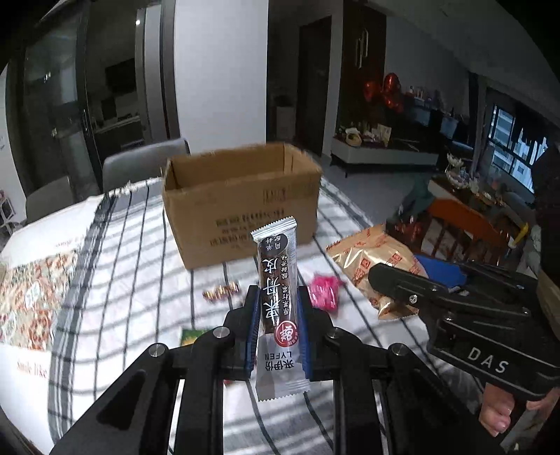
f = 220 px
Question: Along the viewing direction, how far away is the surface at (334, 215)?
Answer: About 48 cm.

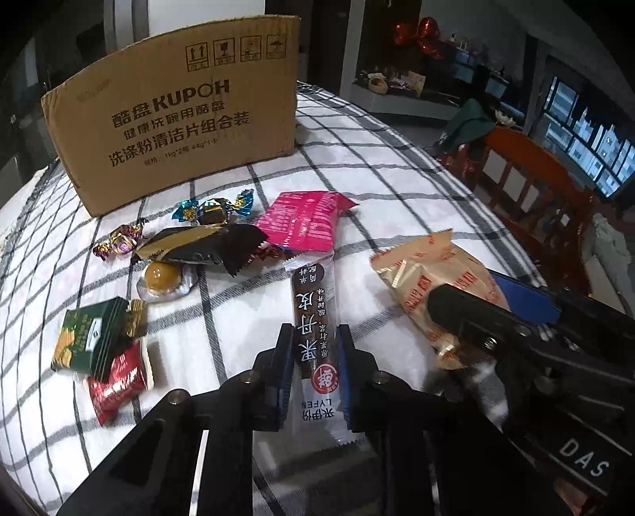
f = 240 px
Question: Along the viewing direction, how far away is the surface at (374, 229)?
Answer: About 19 cm.

